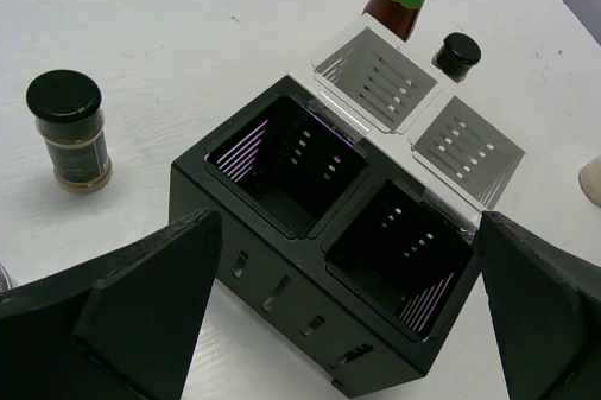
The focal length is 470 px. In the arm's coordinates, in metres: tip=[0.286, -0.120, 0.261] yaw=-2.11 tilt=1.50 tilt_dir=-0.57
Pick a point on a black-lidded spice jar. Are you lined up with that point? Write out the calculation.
Black-lidded spice jar: pixel (62, 97)
Spot straight below the gripper: (236, 372)
Error right in the picture ≈ -0.143 m
Error up in the picture ≈ 0.129 m
Picture right, in the arm's axes = (cos(yaw), sin(yaw)) = (cos(-2.11), sin(-2.11)) = (-0.513, -0.858)
Picture up, in the arm's axes = (-sin(yaw), cos(yaw)) = (0.858, -0.513)
Move = error right × picture right + error up × picture up = -0.143 × (-0.513, -0.858) + 0.129 × (0.858, -0.513) = (0.184, 0.057) m
Goal = tip + move = (0.286, -0.120) + (0.184, 0.057) = (0.470, -0.063) m
Distance to move = √(0.184² + 0.057²) = 0.193 m
Lined up (within 0.02 m)? 0.193 ≥ 0.02, so no
